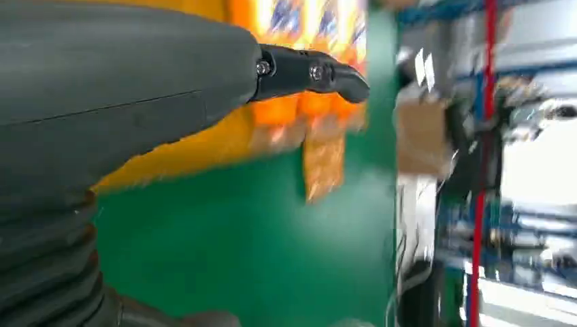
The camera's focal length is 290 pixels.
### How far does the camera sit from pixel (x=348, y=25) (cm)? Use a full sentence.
From where the picture was taken, pixel (x=348, y=25) is about 47.1 centimeters away.

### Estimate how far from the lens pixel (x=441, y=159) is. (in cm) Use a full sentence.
Measured from the camera, pixel (x=441, y=159) is 70.4 centimeters away.

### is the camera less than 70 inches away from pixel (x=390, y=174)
yep

